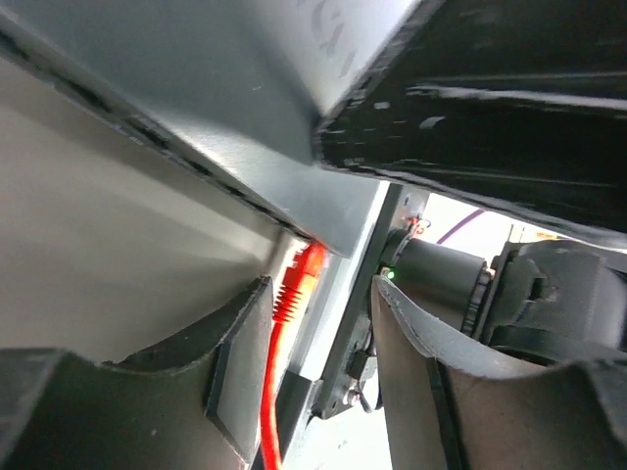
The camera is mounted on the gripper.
[request] Please report the distance between the lens and the orange-red plug at (297, 282). I need it in inches. Leave out the unit.
[reply] 5.8
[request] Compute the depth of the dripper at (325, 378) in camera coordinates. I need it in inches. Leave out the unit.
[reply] no dripper in this image
[request] Which is more close to camera, the spot at pixel (190, 95) or the spot at pixel (113, 256)?
[reply] spot at pixel (190, 95)
[request] From this vantage point, how far off is the spot at pixel (76, 97)? I need it in inches. Leave out the unit.
[reply] 2.7
